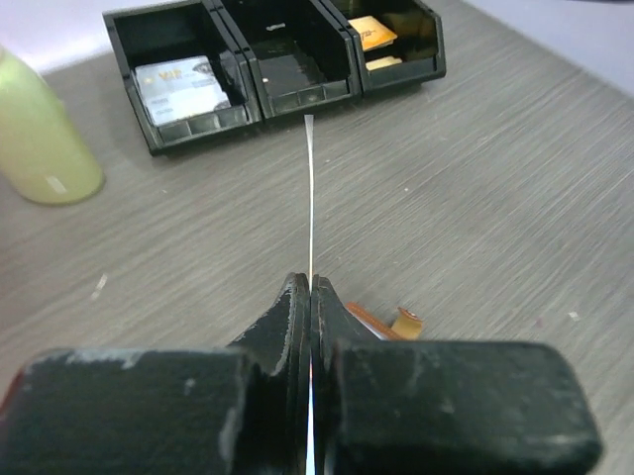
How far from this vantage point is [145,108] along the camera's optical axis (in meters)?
0.374

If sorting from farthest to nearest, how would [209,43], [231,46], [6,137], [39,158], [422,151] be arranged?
[209,43] → [422,151] → [231,46] → [39,158] → [6,137]

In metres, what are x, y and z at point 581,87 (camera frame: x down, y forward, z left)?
(-0.208, 0.526, -0.360)

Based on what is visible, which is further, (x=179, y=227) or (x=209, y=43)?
(x=209, y=43)

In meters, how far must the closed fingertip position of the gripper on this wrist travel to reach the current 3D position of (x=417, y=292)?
0.220

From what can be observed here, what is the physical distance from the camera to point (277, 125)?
0.455 meters

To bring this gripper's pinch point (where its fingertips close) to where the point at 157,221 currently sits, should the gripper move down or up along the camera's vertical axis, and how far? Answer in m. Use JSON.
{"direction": "up", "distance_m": 0.036}

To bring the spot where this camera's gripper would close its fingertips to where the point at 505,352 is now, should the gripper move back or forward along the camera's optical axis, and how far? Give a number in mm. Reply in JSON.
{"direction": "back", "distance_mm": 115}

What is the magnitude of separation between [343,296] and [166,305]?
5.94 inches

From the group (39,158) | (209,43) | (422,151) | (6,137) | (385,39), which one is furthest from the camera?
(385,39)

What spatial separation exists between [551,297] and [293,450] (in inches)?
14.02

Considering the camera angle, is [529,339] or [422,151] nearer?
[529,339]

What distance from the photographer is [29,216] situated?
371mm

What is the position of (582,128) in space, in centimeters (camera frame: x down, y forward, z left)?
(-13.9, 48.0, -33.1)

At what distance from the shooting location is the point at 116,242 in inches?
14.19

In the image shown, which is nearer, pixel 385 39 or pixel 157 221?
pixel 157 221

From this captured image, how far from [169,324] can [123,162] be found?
19.8 cm

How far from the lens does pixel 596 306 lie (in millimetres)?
348

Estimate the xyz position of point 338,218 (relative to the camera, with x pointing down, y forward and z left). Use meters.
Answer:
(-0.021, 0.387, -0.020)

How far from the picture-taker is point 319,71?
0.495 meters

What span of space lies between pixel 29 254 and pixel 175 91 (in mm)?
231

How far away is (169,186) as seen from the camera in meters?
0.399

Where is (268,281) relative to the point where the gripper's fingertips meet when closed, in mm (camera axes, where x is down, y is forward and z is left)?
(19, 197, 40)

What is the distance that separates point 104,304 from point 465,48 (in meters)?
0.568

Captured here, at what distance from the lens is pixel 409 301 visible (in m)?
0.342

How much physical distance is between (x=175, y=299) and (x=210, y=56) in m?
0.320

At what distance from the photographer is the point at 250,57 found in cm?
39.3
